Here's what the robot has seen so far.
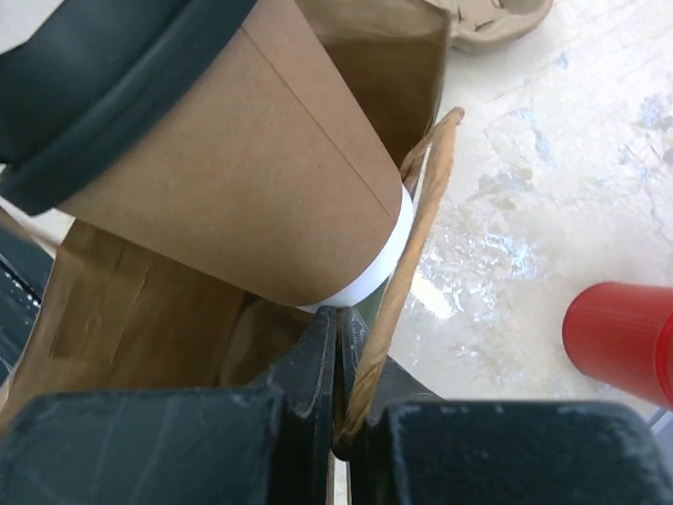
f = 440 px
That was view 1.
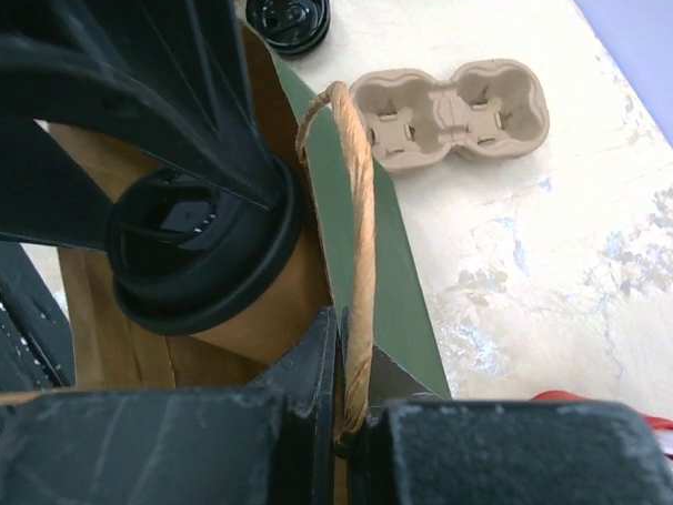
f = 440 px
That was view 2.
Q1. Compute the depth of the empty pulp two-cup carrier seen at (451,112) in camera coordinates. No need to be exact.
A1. 18 inches

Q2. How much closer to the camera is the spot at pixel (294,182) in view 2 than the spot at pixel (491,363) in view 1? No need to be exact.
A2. 11 inches

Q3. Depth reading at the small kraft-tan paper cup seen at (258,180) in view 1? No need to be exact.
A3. 4 inches

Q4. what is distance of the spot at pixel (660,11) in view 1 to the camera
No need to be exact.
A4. 18 inches

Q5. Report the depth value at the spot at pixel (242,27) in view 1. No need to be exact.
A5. 3 inches

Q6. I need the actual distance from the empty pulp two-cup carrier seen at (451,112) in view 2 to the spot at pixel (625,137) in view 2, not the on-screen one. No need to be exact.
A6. 10 inches

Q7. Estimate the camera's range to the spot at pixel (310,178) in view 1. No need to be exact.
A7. 4 inches

